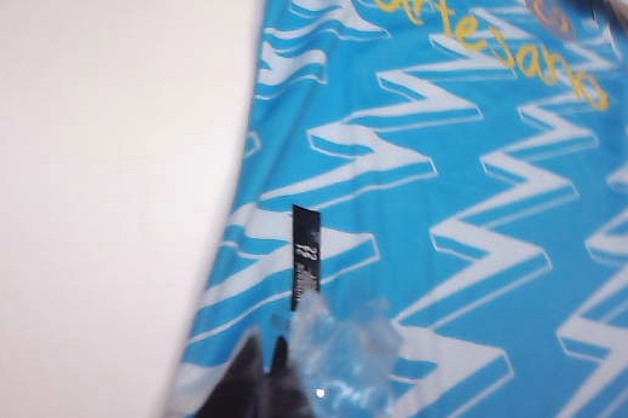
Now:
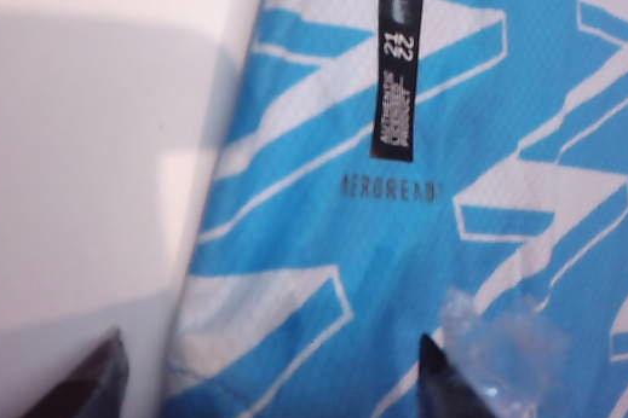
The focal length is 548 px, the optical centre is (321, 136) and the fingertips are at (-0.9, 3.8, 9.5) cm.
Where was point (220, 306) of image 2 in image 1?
[197, 380]
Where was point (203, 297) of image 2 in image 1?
[188, 374]
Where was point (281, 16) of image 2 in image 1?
[234, 228]
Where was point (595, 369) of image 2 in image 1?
out of view
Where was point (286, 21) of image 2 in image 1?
[237, 231]
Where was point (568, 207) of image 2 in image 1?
[451, 365]
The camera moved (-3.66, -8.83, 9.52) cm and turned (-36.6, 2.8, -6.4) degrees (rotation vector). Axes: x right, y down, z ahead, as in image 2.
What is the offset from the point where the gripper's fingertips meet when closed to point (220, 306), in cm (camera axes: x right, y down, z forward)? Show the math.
Match in image 1: (197, 380)
Lens distortion: small
With the camera's turn undone = (197, 380) rotated by (36.6, -2.8, 6.4) degrees = (170, -1)
Parallax in y = -1 - 306 = -307 px
Pixels from centre = -1 - 136 = -137 px
Depth = (focal length * move down - pixels from centre * move ahead) / parallax = (548 * (-8.83) - (-137) * 9.52) / (-307) = (-4838.84 - (-1304.24)) / (-307) = -3534.6 / (-307) = 11.5 cm
Right of the camera = (x - centre x) * depth / focal length = (220 - 321) * 11.5 / 548 = -2.1 cm
Down from the camera = (y - centre y) * depth / focal length = (306 - 136) * 11.5 / 548 = 3.6 cm
Offset = (right, down, depth) - fingertips = (-2.1, 3.6, 11.5) - (-0.9, 3.8, 9.5) = (-1.2, -0.2, 2.0) cm
Would the fingertips close on that exact spot? no
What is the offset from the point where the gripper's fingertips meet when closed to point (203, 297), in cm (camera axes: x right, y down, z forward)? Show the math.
Match in image 1: (188, 374)
Lens distortion: small
With the camera's turn undone = (188, 374) rotated by (36.6, -2.8, 6.4) degrees = (161, -8)
Parallax in y = -8 - 297 = -305 px
Pixels from centre = -8 - 136 = -144 px
Depth = (focal length * move down - pixels from centre * move ahead) / parallax = (548 * (-8.83) - (-144) * 9.52) / (-305) = (-4838.84 - (-1370.88)) / (-305) = -3467.96 / (-305) = 11.4 cm
Right of the camera = (x - centre x) * depth / focal length = (203 - 321) * 11.4 / 548 = -2.5 cm
Down from the camera = (y - centre y) * depth / focal length = (297 - 136) * 11.4 / 548 = 3.3 cm
Offset = (right, down, depth) - fingertips = (-2.5, 3.3, 11.4) - (-0.9, 3.8, 9.5) = (-1.6, -0.5, 1.9) cm
Would the fingertips close on that exact spot? no
